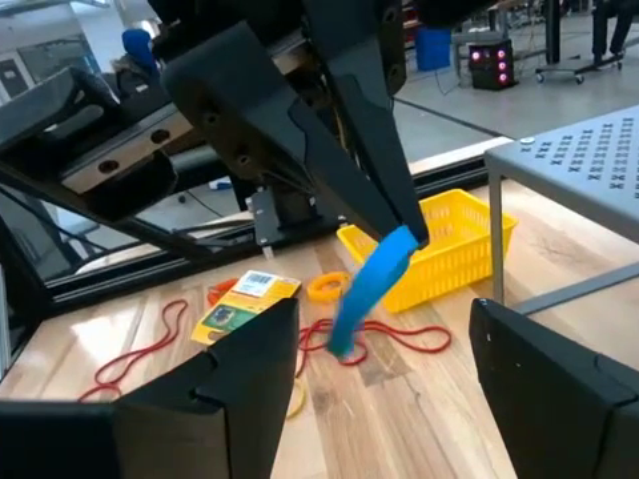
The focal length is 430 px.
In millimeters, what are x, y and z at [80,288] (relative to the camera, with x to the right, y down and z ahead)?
(-326, 66, 608)

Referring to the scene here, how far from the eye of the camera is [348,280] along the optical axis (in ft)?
1.57

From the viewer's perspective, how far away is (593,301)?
1.183 ft

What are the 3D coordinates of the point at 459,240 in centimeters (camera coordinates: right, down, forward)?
(16.3, 0.1, 49.1)

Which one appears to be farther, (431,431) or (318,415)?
(318,415)

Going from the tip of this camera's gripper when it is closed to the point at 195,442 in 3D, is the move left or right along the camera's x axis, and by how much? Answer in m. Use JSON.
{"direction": "left", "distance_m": 0.031}

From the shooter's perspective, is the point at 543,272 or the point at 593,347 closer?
the point at 593,347

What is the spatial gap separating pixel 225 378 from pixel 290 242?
524 mm

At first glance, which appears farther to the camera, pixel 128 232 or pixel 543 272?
pixel 128 232

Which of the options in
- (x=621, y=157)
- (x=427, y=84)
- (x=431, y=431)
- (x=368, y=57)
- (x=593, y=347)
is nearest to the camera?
(x=368, y=57)

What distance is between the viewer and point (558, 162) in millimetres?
257

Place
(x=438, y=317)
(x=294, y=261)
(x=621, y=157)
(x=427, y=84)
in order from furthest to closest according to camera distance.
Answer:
1. (x=427, y=84)
2. (x=294, y=261)
3. (x=438, y=317)
4. (x=621, y=157)

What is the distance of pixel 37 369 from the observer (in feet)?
1.59

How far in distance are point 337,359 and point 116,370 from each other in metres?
0.23

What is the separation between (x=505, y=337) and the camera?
8.4cm

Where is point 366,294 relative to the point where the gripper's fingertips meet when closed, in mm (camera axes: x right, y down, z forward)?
(-4, -4, 10)

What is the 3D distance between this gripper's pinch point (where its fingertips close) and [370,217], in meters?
0.03

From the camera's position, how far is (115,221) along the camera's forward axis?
167mm

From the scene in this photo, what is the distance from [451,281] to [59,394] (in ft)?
1.31

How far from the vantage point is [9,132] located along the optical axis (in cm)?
12.3

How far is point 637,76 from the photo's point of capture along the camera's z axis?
143.98 inches

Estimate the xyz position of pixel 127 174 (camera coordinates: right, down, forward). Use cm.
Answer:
(-7.1, -2.4, 16.4)

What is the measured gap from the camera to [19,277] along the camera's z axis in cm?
55.3

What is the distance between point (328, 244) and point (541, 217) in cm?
26.6

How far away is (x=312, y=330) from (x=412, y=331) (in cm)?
9.8

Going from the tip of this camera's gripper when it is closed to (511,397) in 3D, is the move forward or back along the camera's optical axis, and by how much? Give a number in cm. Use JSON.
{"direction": "back", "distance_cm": 2.7}

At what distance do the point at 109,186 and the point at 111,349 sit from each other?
0.38 meters
